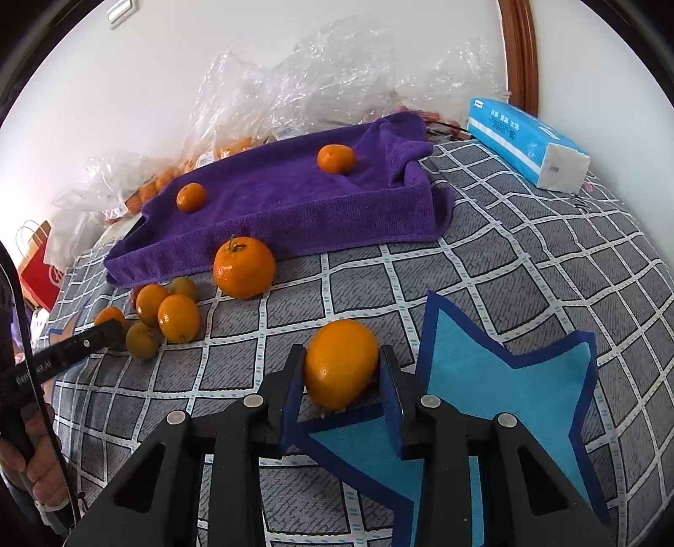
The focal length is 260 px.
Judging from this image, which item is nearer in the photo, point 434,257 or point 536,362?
point 536,362

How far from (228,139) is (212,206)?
18.5 cm

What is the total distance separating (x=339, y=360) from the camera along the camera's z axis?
9.9cm

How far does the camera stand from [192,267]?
190 mm

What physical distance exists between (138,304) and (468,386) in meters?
0.22

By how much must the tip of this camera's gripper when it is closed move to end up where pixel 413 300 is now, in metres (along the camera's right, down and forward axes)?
(0.039, -0.028, 0.014)

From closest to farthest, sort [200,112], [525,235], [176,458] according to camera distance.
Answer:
[176,458] → [525,235] → [200,112]

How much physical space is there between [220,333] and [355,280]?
9.3 centimetres

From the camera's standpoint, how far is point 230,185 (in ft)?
1.03

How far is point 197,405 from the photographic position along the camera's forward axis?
11.7 centimetres

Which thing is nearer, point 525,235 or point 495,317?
point 495,317

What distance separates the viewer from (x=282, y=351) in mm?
136

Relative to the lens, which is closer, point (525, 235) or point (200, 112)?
point (525, 235)

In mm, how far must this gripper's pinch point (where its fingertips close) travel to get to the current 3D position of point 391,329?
29

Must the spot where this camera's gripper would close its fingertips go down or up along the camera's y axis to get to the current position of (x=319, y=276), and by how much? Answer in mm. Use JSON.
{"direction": "up", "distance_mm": 43}

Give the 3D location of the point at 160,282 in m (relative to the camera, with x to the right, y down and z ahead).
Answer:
(-0.169, -0.003, 0.199)

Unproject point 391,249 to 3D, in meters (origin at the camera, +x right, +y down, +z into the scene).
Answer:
(0.034, -0.025, 0.172)

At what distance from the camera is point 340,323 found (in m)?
0.11

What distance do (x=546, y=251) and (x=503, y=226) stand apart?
38 mm

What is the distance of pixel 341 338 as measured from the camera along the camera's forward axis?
0.349 feet

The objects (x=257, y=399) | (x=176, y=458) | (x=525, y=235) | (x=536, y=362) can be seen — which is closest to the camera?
(x=176, y=458)

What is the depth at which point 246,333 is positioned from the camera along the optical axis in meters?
0.15

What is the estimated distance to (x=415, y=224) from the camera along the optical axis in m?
0.16

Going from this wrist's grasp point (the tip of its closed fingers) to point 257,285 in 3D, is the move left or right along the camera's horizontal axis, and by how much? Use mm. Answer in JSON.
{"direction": "left", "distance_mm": 54}

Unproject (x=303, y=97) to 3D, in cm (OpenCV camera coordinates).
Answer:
(-5.6, -27.2, 29.9)

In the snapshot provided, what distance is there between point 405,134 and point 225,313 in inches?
11.76

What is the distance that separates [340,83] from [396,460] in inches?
15.57
